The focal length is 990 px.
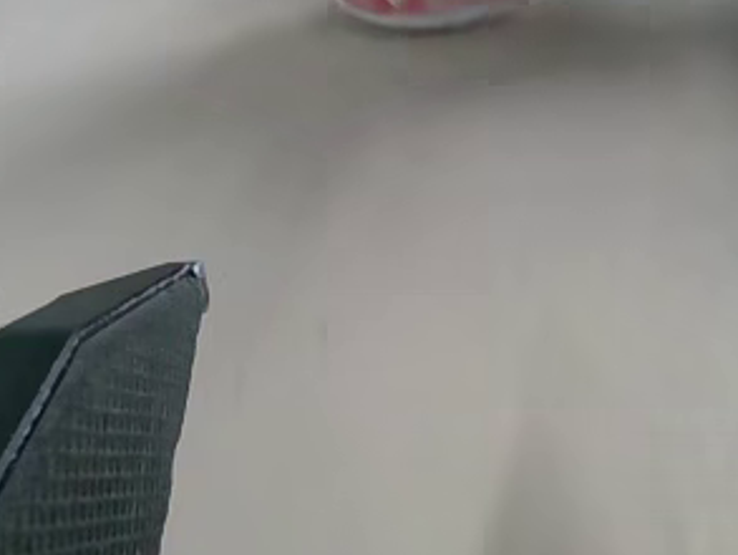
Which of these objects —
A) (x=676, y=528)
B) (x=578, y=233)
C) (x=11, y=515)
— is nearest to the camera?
(x=11, y=515)

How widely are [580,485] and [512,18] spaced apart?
0.213 meters

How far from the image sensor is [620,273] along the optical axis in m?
0.221

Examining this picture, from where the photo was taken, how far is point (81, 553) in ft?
0.249

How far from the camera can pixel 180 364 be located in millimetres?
99

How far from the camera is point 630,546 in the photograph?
0.162 m

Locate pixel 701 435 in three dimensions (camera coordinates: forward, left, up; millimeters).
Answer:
(180, -61, -29)

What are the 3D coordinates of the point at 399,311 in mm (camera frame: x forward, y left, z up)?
(221, -7, -7)

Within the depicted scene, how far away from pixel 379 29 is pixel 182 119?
8.3cm

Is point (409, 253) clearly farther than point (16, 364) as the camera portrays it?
Yes

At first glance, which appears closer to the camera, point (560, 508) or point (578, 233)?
point (560, 508)

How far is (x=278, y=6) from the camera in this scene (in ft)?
1.237

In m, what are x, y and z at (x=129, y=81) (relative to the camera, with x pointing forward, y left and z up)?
(0.336, 0.079, 0.065)

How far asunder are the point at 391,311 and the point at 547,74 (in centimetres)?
12.1

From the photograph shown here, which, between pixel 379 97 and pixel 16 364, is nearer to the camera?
pixel 16 364

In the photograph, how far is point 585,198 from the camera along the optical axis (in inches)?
9.74

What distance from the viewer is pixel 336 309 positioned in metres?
0.225

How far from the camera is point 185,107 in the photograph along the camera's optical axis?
0.317m

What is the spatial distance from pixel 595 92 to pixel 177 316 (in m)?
0.221

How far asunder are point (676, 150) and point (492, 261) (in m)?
0.068

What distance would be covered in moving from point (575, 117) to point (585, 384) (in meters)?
0.110

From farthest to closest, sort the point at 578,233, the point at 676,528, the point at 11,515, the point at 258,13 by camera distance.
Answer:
1. the point at 258,13
2. the point at 578,233
3. the point at 676,528
4. the point at 11,515

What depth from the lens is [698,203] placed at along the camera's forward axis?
0.784 feet
